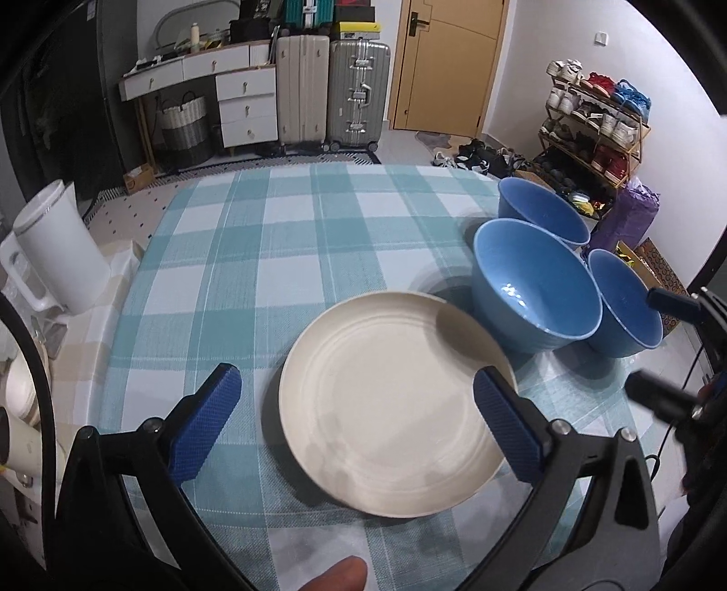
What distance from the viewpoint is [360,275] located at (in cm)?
38.7

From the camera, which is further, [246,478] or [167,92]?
[167,92]

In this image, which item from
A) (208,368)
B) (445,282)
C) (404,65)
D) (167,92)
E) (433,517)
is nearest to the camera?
(433,517)

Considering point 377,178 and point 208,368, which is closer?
point 208,368

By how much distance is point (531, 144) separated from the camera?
80.40 inches

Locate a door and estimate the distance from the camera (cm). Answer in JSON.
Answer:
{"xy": [445, 64], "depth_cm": 196.5}

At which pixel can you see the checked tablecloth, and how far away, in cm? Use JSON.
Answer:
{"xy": [273, 255], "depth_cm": 39.8}

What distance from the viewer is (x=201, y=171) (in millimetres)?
1659

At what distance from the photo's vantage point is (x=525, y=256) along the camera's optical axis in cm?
35.9

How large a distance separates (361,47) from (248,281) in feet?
6.105

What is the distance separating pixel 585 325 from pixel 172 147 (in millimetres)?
2353

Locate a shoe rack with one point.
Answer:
(595, 123)

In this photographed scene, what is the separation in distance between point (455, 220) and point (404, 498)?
0.468 metres

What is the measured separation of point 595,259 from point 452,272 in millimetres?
271

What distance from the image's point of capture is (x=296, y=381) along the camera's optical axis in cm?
25.0

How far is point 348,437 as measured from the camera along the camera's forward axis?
236 mm

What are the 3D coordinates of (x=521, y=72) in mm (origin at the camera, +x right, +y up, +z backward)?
(1640, 2118, -1794)

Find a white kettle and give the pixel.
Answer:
(59, 255)

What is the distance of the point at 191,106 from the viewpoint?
4.531 feet

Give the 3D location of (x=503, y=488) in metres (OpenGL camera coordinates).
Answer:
(0.152, -0.213, -0.201)

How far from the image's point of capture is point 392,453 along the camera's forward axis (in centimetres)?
22.7
